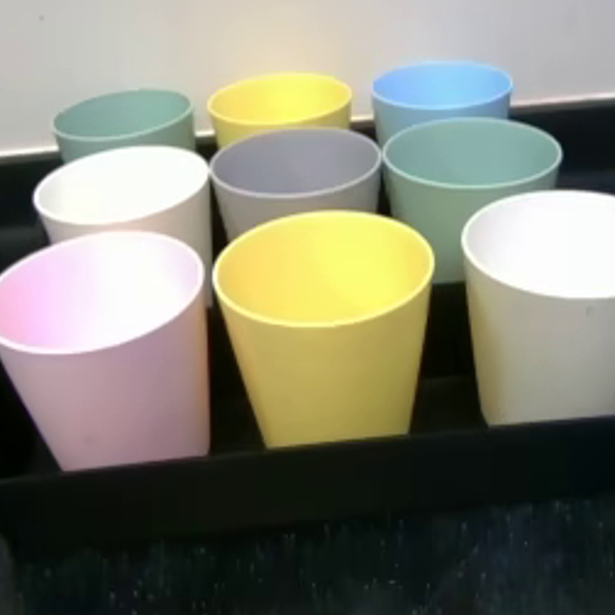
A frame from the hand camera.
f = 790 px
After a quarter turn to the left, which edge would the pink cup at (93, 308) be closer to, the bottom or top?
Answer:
bottom
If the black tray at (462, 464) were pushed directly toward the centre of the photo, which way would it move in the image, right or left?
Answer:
left
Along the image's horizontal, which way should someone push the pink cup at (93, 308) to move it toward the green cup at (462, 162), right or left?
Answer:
right
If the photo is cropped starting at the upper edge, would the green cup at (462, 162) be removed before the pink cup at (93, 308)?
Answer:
yes
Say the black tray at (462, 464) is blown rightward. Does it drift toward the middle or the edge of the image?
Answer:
the edge
